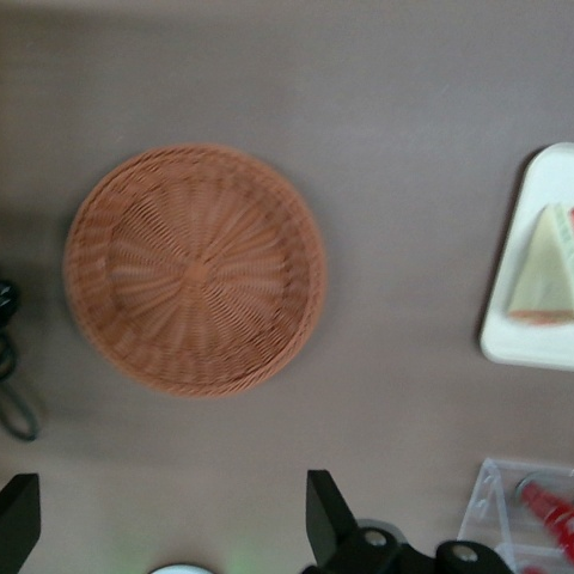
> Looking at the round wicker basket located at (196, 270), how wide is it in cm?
29.2 centimetres
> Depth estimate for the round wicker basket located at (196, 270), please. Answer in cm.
56.4 centimetres
